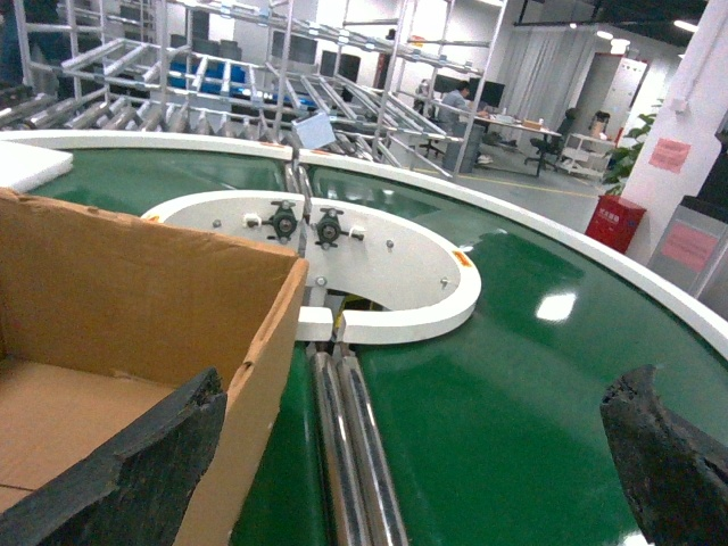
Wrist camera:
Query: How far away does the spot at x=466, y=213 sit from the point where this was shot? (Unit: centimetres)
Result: 139.6 cm.
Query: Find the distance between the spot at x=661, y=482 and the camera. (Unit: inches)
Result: 3.1 in.
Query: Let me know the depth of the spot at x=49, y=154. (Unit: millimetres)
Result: 1008 mm.
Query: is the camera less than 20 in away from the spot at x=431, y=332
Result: No.
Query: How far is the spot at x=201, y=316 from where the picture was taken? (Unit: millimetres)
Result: 459 mm.
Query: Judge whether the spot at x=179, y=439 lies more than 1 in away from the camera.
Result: Yes.
